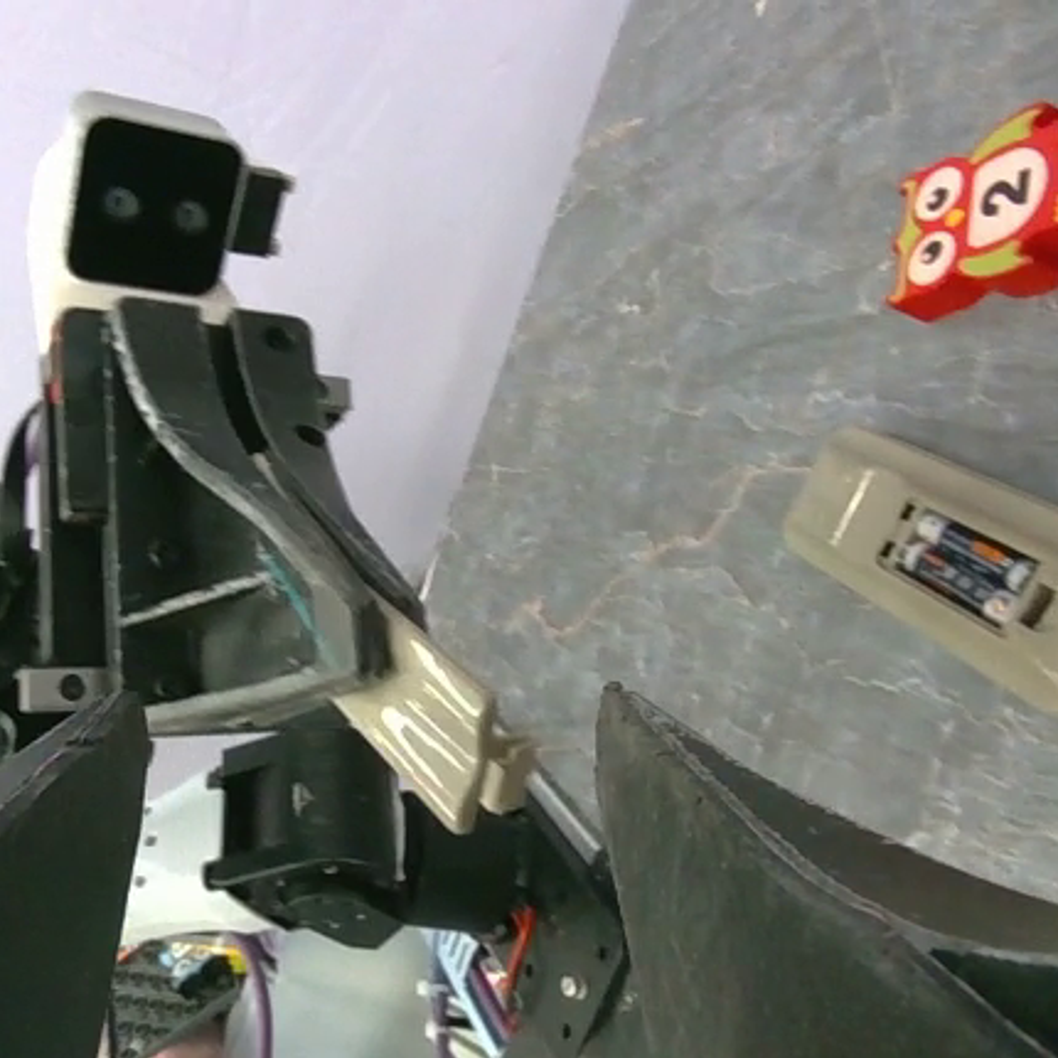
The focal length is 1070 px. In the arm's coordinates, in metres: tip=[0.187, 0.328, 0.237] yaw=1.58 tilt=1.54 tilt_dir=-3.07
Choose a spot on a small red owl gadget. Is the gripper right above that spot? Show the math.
Small red owl gadget: at (1010, 207)
Spot straight below the gripper: (475, 740)
Error right in the picture ~ 0.027 m
Error up in the picture ~ 0.209 m
Picture right, in the arm's axes = (cos(yaw), sin(yaw)) = (cos(1.58), sin(1.58)) = (-0.009, 1.000)
Picture up, in the arm's axes = (-sin(yaw), cos(yaw)) = (-1.000, -0.009)
Move = error right * picture right + error up * picture up = 0.027 * (-0.009, 1.000) + 0.209 * (-1.000, -0.009) = (-0.209, 0.025) m
Goal = tip + move = (0.187, 0.328) + (-0.209, 0.025) = (-0.022, 0.353) m
Length of the move = sqrt((-0.209)**2 + 0.025**2) = 0.210 m
Lined up (within 0.02 m)? 0.210 >= 0.02, so no
